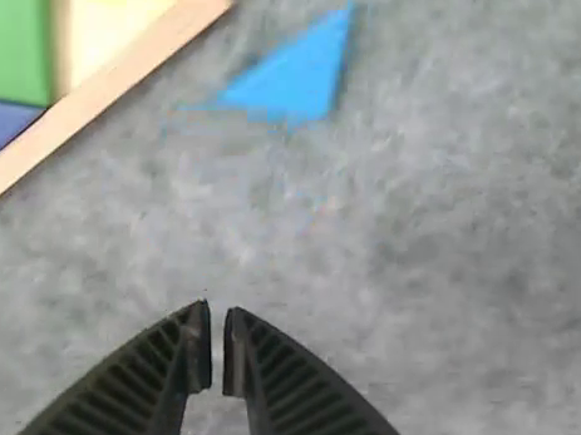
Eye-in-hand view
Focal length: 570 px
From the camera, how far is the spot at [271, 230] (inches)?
7.8 inches
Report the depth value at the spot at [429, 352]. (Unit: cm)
22.4 centimeters
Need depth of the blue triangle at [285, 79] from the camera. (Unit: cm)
17.5 centimeters
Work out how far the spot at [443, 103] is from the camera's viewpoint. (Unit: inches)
7.2 inches
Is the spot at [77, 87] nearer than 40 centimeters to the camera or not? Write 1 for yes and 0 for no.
1
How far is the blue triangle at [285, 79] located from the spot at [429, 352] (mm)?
119 millimeters
